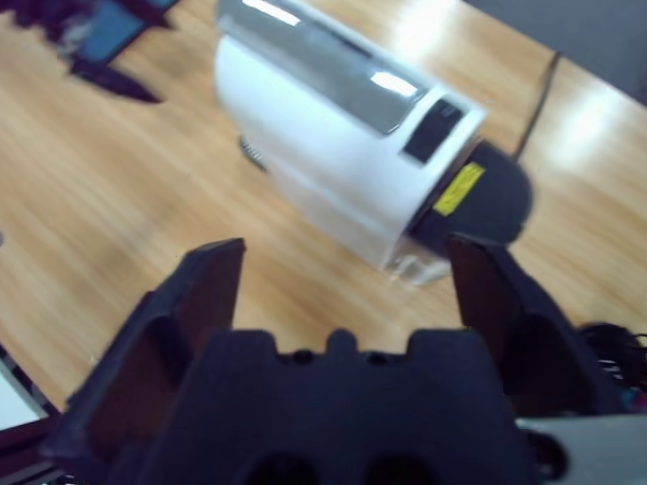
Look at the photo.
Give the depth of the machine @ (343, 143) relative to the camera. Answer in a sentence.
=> Along the camera's viewing axis, the machine @ (343, 143) is 8.7 inches out.
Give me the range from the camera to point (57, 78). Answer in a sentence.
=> Seen from the camera, point (57, 78) lies at a depth of 20.7 inches.
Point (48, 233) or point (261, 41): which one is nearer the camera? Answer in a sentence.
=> Of the two, point (48, 233) and point (261, 41), the one nearest the camera is point (261, 41).
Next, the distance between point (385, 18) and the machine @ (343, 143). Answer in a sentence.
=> The 3D distance between point (385, 18) and the machine @ (343, 143) comes to 15.9 inches.
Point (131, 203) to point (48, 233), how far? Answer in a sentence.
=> Point (131, 203) and point (48, 233) sit about 4.8 inches from each other.
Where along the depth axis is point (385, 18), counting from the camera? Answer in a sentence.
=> The z-distance from the camera to point (385, 18) is 19.8 inches.
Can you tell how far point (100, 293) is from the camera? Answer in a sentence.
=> The distance from the camera to point (100, 293) is 16.9 inches.
